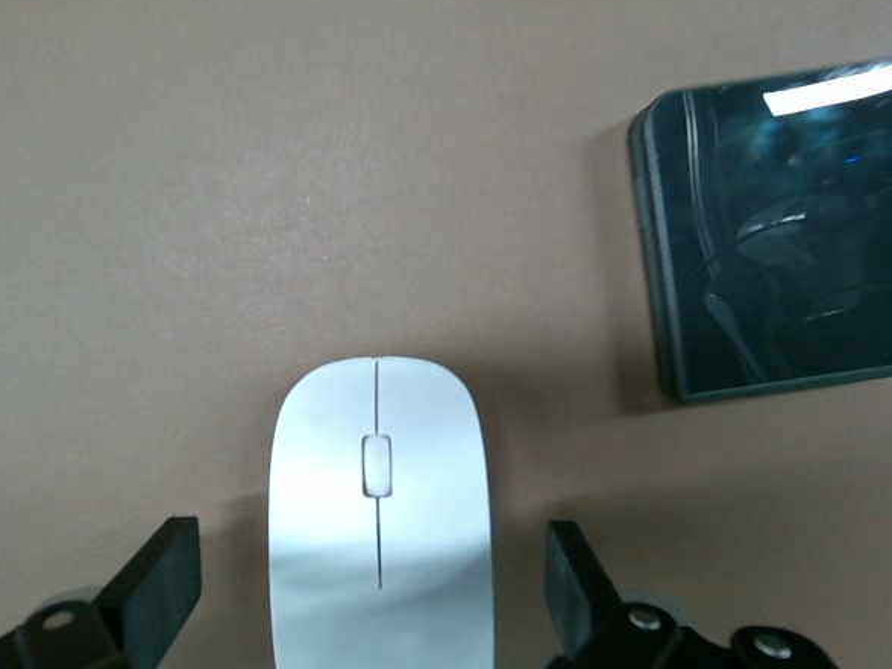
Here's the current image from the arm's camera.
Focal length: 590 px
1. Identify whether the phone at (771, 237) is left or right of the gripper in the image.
Right
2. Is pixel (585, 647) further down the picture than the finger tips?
Yes
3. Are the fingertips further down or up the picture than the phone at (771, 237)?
Down
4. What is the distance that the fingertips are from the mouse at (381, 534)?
Approx. 25 mm
